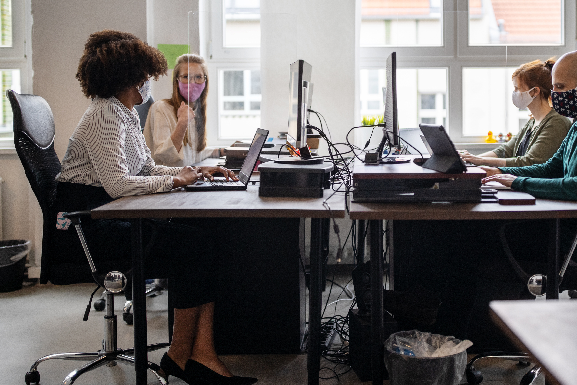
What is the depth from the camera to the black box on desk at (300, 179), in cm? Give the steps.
Edges: (258, 168), (333, 169)
Real size across the view ≈ 27.6 cm
Size in the image = sqrt((333 - 258)^2 + (169 - 168)^2) = 75 px
Focal length ≈ 560 px
Depth = focal length * real size / size in the image = 560 * 27.6 / 75 = 206.1 cm
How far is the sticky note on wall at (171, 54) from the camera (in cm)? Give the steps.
Edges: (157, 46), (188, 46)
Real size across the view ≈ 20.7 cm
Size in the image = 188 - 157 = 31 px
Depth = focal length * real size / size in the image = 560 * 20.7 / 31 = 373.9 cm
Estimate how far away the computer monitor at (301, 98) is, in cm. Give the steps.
Edges: (301, 59), (298, 148)
Real size across the view ≈ 35.0 cm
Size in the image = sqrt((301 - 298)^2 + (148 - 59)^2) = 89 px
Depth = focal length * real size / size in the image = 560 * 35.0 / 89 = 220.2 cm
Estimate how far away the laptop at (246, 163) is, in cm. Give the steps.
Edges: (189, 191), (266, 130)
Real size across the view ≈ 40.1 cm
Size in the image = sqrt((266 - 189)^2 + (191 - 130)^2) = 98 px
Depth = focal length * real size / size in the image = 560 * 40.1 / 98 = 229.1 cm
